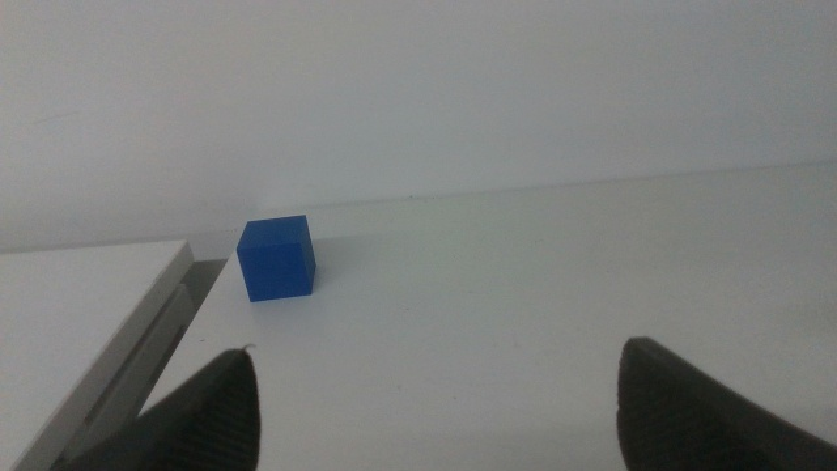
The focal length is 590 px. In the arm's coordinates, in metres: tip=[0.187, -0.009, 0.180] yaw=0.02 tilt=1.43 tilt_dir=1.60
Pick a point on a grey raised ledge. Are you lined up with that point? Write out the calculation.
Grey raised ledge: pixel (124, 346)
Spot straight below the gripper: below the picture
Error right in the picture ~ -0.243 m
Error up in the picture ~ 0.273 m
Picture right, in the arm's axes = (cos(yaw), sin(yaw)) = (cos(0.02), sin(0.02)) = (1.000, 0.020)
Picture up, in the arm's axes = (-sin(yaw), cos(yaw)) = (-0.020, 1.000)
Move = error right * picture right + error up * picture up = -0.243 * (1.000, 0.020) + 0.273 * (-0.020, 1.000) = (-0.248, 0.268) m
Goal = tip + move = (0.187, -0.009) + (-0.248, 0.268) = (-0.061, 0.259) m
Length of the move = sqrt((-0.248)**2 + 0.268**2) = 0.365 m
Lined up (within 0.02 m)? 0.365 >= 0.02, so no
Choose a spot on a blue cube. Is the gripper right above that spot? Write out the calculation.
Blue cube: pixel (277, 257)
Spot straight below the gripper: below the picture
Error right in the picture ~ -0.123 m
Error up in the picture ~ 0.312 m
Picture right, in the arm's axes = (cos(yaw), sin(yaw)) = (cos(0.02), sin(0.02)) = (1.000, 0.020)
Picture up, in the arm's axes = (-sin(yaw), cos(yaw)) = (-0.020, 1.000)
Move = error right * picture right + error up * picture up = -0.123 * (1.000, 0.020) + 0.312 * (-0.020, 1.000) = (-0.129, 0.310) m
Goal = tip + move = (0.187, -0.009) + (-0.129, 0.310) = (0.058, 0.301) m
Length of the move = sqrt((-0.129)**2 + 0.310**2) = 0.336 m
Lined up (within 0.02 m)? 0.336 >= 0.02, so no
